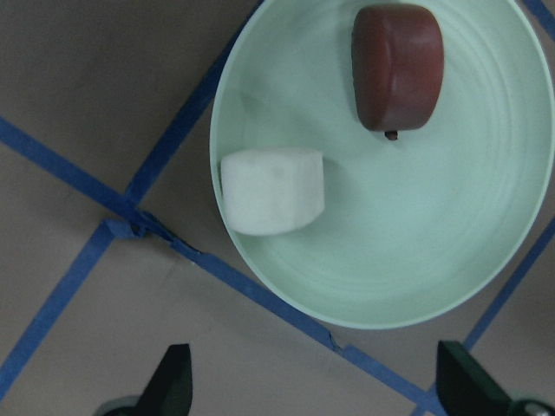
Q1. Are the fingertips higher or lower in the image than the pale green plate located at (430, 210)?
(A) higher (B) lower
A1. (B) lower

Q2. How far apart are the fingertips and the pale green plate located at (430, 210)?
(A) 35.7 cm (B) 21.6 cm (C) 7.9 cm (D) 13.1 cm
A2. (D) 13.1 cm

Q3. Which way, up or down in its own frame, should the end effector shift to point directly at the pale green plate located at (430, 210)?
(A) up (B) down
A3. (A) up

